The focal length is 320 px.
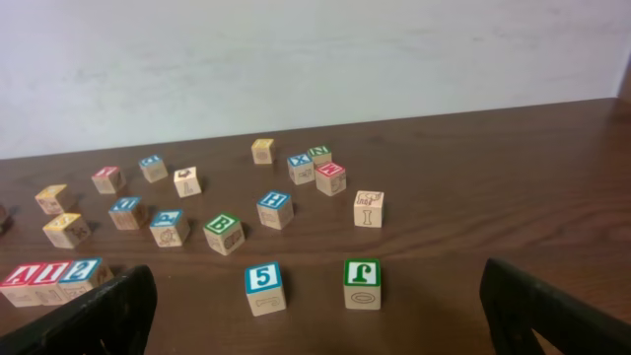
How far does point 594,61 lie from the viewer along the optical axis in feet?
1.93

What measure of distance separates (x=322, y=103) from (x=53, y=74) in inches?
19.18

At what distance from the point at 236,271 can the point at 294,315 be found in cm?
8.3

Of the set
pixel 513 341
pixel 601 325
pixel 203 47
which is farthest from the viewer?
pixel 203 47

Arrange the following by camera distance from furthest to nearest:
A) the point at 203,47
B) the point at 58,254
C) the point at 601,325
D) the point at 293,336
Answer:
the point at 203,47, the point at 58,254, the point at 293,336, the point at 601,325

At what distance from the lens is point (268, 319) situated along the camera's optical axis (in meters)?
0.27

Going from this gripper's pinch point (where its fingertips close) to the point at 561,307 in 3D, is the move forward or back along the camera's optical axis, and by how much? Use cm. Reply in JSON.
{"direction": "back", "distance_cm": 2.9}

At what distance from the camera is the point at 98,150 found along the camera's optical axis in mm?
641

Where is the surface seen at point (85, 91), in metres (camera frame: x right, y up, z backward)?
(-0.418, 0.156, -0.583)

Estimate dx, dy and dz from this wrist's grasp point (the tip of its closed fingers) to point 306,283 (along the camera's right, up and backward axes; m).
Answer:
(-0.006, -0.067, -0.208)

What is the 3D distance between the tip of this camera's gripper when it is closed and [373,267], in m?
0.19

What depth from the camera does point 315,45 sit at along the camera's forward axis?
556 mm

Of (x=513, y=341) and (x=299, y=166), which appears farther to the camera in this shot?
(x=299, y=166)

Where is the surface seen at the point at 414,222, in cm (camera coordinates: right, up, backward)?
(11.5, -5.2, -36.1)

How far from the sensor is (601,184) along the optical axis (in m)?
0.39

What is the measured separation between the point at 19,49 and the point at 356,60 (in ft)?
1.92

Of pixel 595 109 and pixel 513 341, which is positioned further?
pixel 595 109

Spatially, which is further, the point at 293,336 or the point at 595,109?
the point at 595,109

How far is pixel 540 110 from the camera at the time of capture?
0.59 m

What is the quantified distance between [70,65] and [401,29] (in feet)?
1.92

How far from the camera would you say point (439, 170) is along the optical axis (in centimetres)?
45.1

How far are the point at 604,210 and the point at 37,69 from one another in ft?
2.85

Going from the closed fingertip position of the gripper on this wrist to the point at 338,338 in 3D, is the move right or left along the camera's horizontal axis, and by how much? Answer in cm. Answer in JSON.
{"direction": "right", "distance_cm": 2.1}

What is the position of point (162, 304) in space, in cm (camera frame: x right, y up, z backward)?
(-14.2, -12.1, -30.0)

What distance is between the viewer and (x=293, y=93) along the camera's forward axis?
59.6 centimetres

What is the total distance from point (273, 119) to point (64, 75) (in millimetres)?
380

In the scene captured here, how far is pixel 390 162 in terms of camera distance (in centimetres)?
48.1
